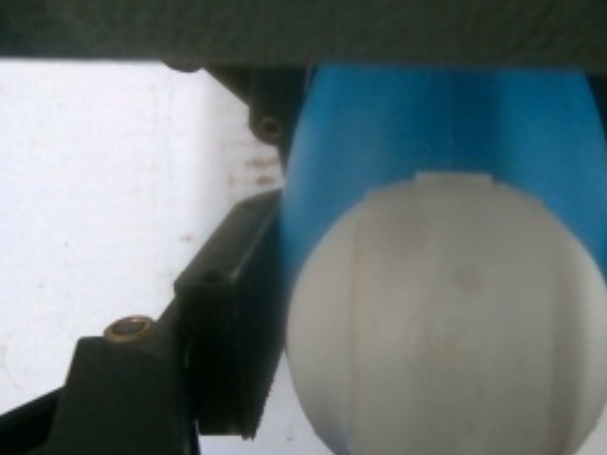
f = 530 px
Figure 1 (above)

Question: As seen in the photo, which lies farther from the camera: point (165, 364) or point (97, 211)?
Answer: point (97, 211)

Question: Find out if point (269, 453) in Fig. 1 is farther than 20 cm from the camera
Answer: yep

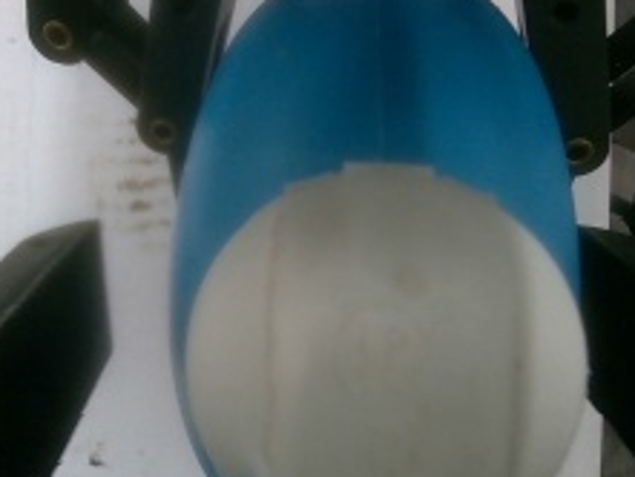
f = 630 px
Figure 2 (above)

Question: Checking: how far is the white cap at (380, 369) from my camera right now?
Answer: 4.2 cm

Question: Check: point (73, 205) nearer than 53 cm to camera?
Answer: yep

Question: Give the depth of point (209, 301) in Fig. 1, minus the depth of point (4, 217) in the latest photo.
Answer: -24.6 cm

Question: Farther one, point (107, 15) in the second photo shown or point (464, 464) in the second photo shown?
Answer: point (107, 15) in the second photo shown

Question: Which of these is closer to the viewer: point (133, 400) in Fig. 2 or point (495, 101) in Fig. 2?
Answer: point (495, 101) in Fig. 2

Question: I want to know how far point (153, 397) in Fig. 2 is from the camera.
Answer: 31.7 cm

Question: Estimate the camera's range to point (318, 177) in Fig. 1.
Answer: 7.8 cm

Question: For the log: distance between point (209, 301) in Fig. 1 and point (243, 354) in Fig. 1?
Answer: 0.9 cm

